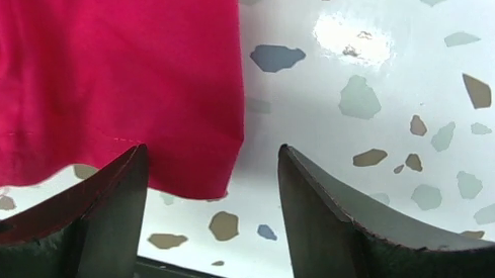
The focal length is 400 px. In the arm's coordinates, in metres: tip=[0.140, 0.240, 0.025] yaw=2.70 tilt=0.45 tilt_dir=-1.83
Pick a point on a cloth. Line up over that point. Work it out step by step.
Cloth: pixel (62, 18)
Where the gripper would land: (212, 151)
Error right in the picture ≈ -0.054 m
Error up in the picture ≈ 0.050 m
Picture right, in the arm's axes = (cos(yaw), sin(yaw)) = (cos(2.70), sin(2.70)) = (-0.904, 0.427)
Picture up, in the arm's axes = (-sin(yaw), cos(yaw)) = (-0.427, -0.904)
Move = error right × picture right + error up × picture up = -0.054 × (-0.904, 0.427) + 0.050 × (-0.427, -0.904) = (0.027, -0.068) m
Target = tip + move = (0.140, 0.240) + (0.027, -0.068) = (0.167, 0.172) m
Length of the move = √(0.027² + (-0.068)²) = 0.073 m
Lined up to begin with (within 0.02 m)? 0.073 ≥ 0.02, so no
